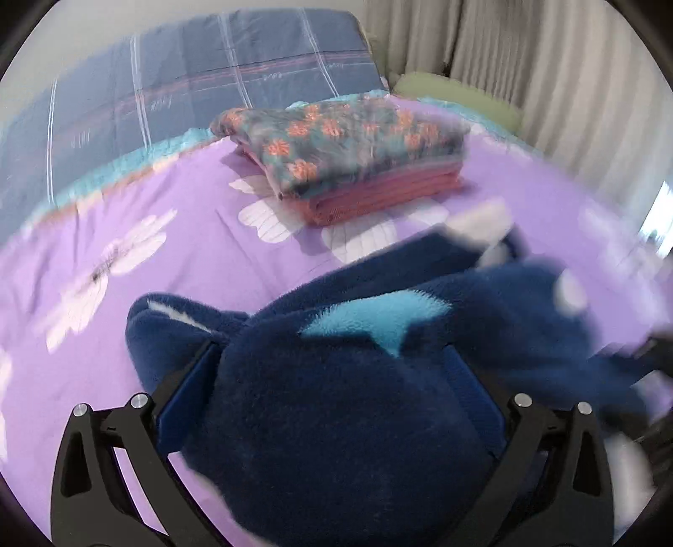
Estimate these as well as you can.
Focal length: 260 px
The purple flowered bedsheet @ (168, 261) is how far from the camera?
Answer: 18.2 cm or so.
